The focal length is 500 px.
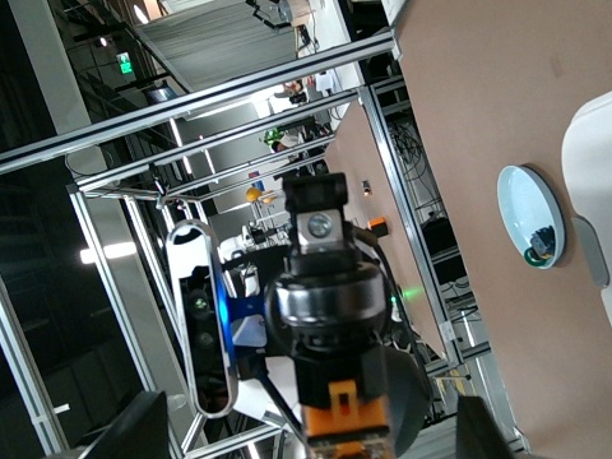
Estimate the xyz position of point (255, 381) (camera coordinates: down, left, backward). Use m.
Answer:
(0.107, 0.035, -0.352)

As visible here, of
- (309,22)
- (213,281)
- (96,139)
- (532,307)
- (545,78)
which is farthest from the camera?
(309,22)

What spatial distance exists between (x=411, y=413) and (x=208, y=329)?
0.131 meters

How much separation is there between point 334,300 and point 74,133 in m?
1.246

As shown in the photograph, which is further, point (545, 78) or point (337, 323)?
point (545, 78)

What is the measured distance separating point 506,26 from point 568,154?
16.56 inches

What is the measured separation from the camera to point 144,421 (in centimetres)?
13.8

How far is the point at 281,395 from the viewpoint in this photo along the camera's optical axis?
0.341 m

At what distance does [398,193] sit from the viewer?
2096 millimetres

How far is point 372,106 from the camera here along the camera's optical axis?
6.609 ft

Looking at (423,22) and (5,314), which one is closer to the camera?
(423,22)

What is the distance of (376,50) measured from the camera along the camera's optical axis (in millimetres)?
1294

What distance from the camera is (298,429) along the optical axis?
0.337 metres

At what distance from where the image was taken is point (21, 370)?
1259 millimetres

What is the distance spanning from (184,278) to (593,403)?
842mm

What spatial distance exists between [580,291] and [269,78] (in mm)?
912

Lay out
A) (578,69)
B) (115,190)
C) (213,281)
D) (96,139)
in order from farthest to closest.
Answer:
1. (115,190)
2. (96,139)
3. (578,69)
4. (213,281)

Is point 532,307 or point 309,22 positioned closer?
point 532,307

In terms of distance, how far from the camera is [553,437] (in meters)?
1.099

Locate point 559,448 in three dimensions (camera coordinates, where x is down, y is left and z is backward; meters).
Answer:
(0.504, -0.581, -1.084)

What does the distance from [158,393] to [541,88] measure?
70.1cm

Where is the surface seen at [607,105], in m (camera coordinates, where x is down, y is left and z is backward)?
(-0.086, -0.209, -0.323)

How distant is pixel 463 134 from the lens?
3.407ft
